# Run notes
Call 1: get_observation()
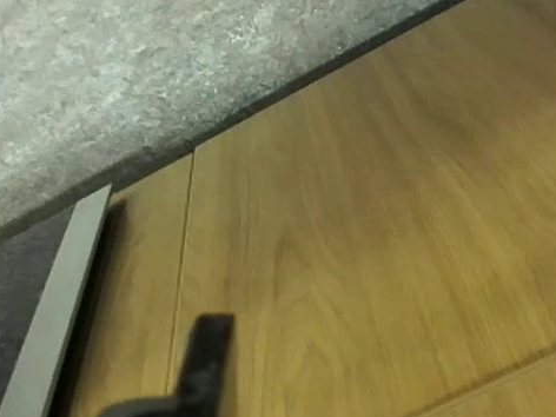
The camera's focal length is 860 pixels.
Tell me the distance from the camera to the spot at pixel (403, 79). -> roughly 31.5 inches
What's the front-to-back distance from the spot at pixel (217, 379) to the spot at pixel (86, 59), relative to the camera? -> roughly 35.7 inches
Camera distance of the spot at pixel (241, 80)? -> roughly 41.4 inches
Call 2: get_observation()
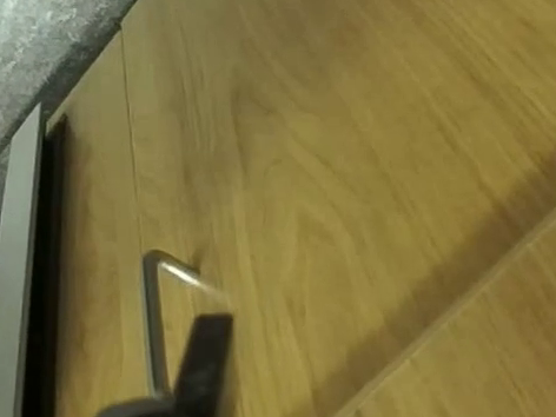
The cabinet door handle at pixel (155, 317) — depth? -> roughly 13.9 inches
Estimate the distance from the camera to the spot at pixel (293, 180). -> roughly 15.0 inches
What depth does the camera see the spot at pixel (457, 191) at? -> roughly 11.2 inches
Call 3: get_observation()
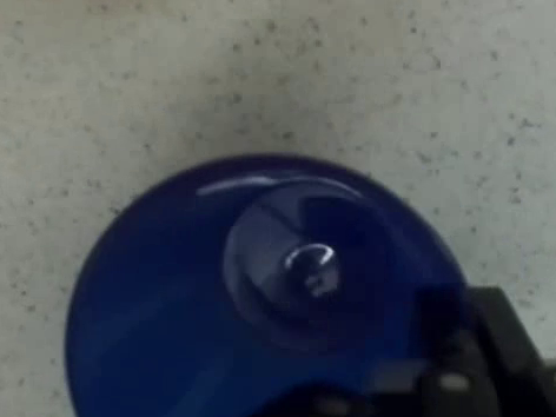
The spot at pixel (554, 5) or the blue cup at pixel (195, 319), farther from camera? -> the spot at pixel (554, 5)
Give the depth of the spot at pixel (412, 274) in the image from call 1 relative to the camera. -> roughly 20.3 inches
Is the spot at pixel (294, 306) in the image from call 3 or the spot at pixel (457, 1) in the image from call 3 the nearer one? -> the spot at pixel (294, 306) in the image from call 3
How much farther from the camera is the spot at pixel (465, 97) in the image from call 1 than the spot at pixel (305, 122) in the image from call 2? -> 11.3 inches
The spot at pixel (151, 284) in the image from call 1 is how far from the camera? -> roughly 28.6 inches
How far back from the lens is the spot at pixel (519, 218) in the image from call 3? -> roughly 8.8 inches
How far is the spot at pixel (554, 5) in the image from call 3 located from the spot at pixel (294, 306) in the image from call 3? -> roughly 4.1 inches
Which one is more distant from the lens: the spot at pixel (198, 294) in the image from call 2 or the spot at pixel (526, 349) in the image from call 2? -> the spot at pixel (198, 294) in the image from call 2
